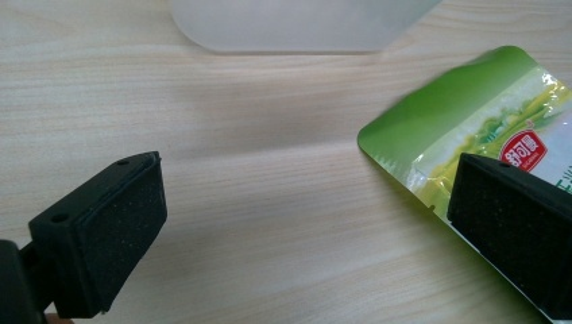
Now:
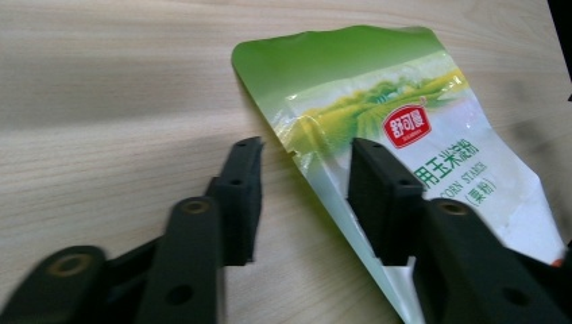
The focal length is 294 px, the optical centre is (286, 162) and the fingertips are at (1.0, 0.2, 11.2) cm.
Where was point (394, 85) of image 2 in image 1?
[498, 119]
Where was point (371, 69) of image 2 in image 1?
[473, 111]
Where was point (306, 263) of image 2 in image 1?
[423, 260]
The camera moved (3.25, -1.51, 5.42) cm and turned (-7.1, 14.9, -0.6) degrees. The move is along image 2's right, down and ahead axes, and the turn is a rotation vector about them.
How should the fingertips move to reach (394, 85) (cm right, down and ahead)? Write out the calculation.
In image 1: (498, 119)
Lens distortion: small
Without the rotation = (498, 119) rotated by (7.1, -14.9, 0.6) degrees = (402, 91)
Shift in x = 402 - 394 = 8 px, too small to triangulate
Depth: about 16.7 cm
Right of the camera = (x - centre x) * depth / focal length = (394 - 286) * 16.7 / 294 = 6.1 cm
Down from the camera = (y - centre y) * depth / focal length = (85 - 162) * 16.7 / 294 = -4.4 cm
From the fingertips = (right, down, depth) - fingertips = (6.1, -4.4, 16.7) - (1.0, 0.2, 11.2) = (5.1, -4.6, 5.5) cm
Would the fingertips close on that exact spot? no
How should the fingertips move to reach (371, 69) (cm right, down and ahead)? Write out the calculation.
In image 1: (473, 111)
Lens distortion: too large to triangulate
Depth: about 16.3 cm
Right of the camera = (x - centre x) * depth / focal length = (371 - 286) * 16.3 / 294 = 4.7 cm
Down from the camera = (y - centre y) * depth / focal length = (69 - 162) * 16.3 / 294 = -5.2 cm
From the fingertips = (right, down, depth) - fingertips = (4.7, -5.2, 16.3) - (1.0, 0.2, 11.2) = (3.7, -5.4, 5.1) cm
Would the fingertips close on that exact spot? no
